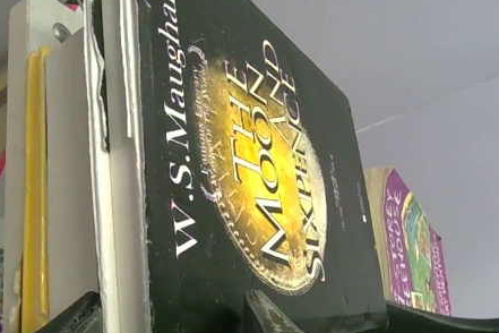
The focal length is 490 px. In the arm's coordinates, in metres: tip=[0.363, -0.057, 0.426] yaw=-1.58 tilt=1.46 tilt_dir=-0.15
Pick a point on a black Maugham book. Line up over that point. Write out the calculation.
Black Maugham book: at (257, 224)
Spot straight below the gripper: (177, 300)
Error right in the picture ≈ 0.020 m
Error up in the picture ≈ 0.030 m
Picture right, in the arm's axes = (cos(yaw), sin(yaw)) = (cos(-1.58), sin(-1.58)) = (-0.009, -1.000)
Picture up, in the arm's axes = (-sin(yaw), cos(yaw)) = (1.000, -0.009)
Move = error right · picture right + error up · picture up = 0.020 · (-0.009, -1.000) + 0.030 · (1.000, -0.009) = (0.030, -0.020) m
Target = tip + move = (0.363, -0.057) + (0.030, -0.020) = (0.393, -0.077) m
Distance to move = √(0.030² + (-0.020)²) = 0.036 m
Already lined up (within 0.02 m)? 0.036 ≥ 0.02, so no
